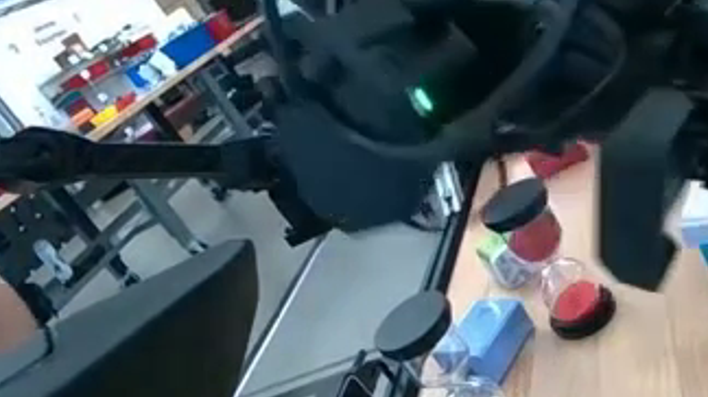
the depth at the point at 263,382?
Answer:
2522 millimeters
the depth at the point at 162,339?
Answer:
84 millimeters
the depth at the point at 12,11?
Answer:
4594 millimeters
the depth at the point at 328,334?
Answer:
2505 millimeters
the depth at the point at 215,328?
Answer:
96 millimeters
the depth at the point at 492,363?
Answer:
462 millimeters
